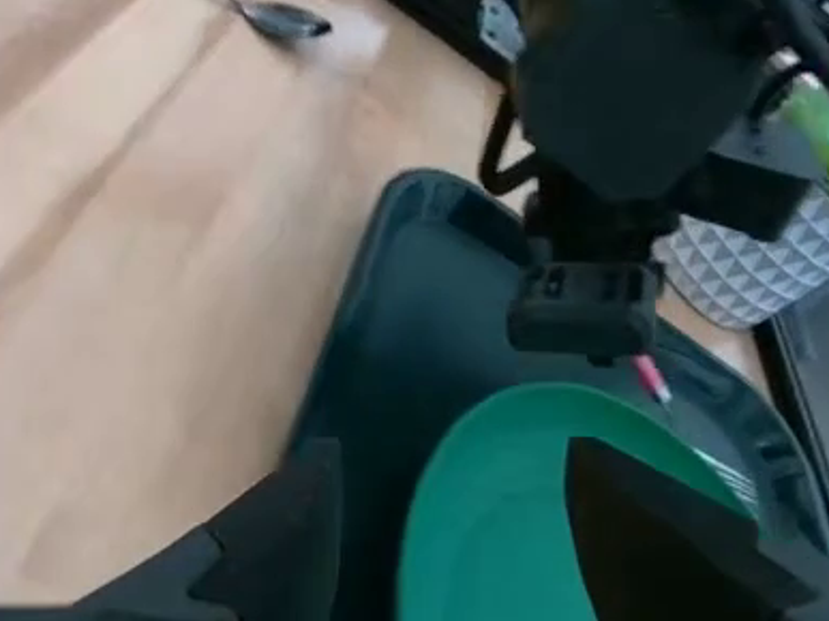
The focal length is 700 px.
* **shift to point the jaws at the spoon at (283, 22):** 0.075 metres left, then 0.095 metres up
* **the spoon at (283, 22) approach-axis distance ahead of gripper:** 0.383 metres
